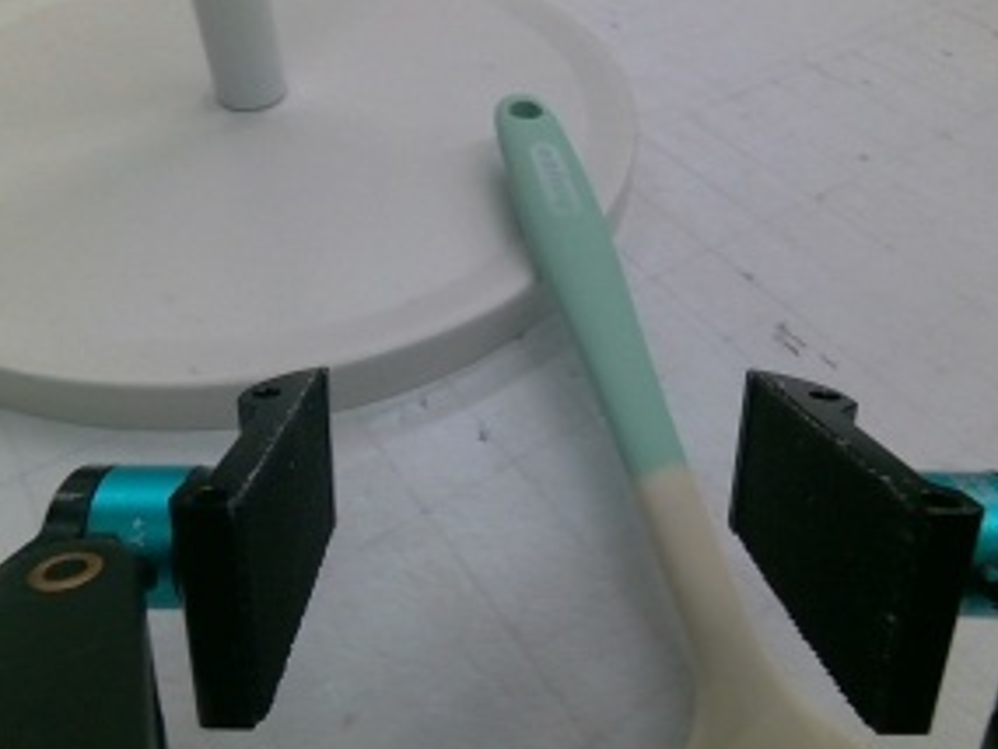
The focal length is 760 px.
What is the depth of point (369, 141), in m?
0.19
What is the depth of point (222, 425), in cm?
14.6
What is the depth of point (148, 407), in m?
0.14
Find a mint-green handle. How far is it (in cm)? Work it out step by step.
Pixel: (569, 232)
Endpoints: (557, 297), (622, 269)
Apparent span = sqrt((622 - 557)^2 + (297 - 269)^2) = 71 px
Actual span ≈ 1.4 cm
Distance from the camera = focal length * actual span / apparent span = 760 * 1.4 / 71 = 15.0 cm
